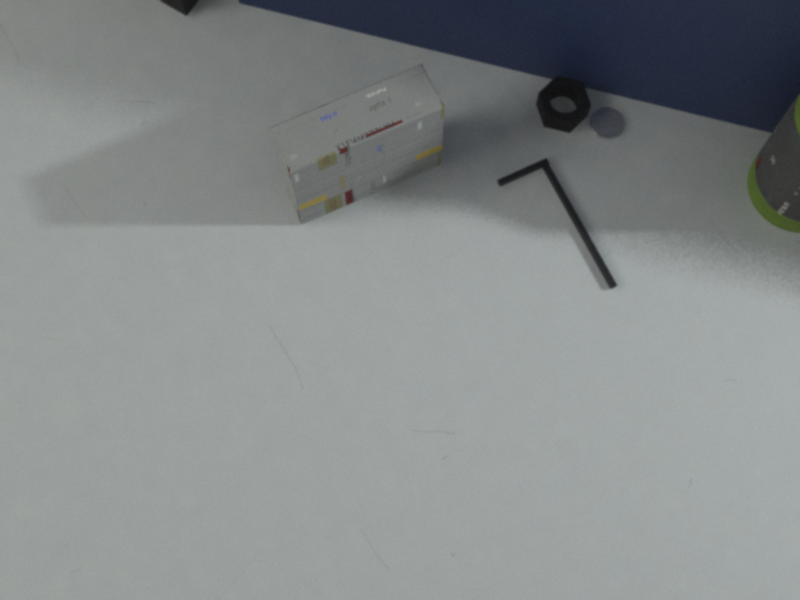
I'd like the distance from the camera to the coin at pixel column 607, row 123.
64.7 cm
Need to know the nearer one: the spot at column 761, row 40 or the spot at column 544, row 74.
the spot at column 761, row 40
Camera distance of the nut at pixel column 567, row 91?
64.8 cm
Pick the farther one: the spot at column 26, row 133 or the spot at column 732, row 25.
the spot at column 26, row 133
What's the camera depth reading for the hex key at pixel column 569, row 210?
63.0 cm
